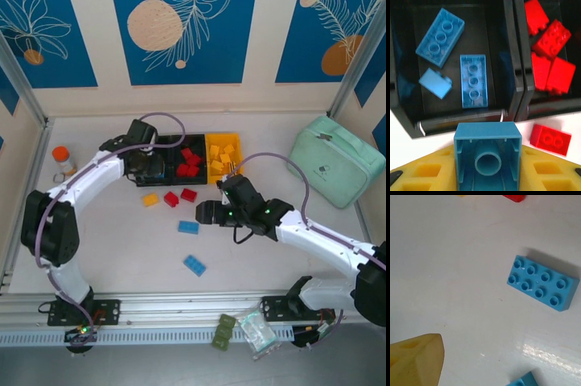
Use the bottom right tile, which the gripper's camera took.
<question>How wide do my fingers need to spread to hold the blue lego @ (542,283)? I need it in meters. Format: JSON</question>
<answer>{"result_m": 0.031}</answer>
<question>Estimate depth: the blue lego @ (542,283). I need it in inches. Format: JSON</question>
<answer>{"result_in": 8.3}</answer>
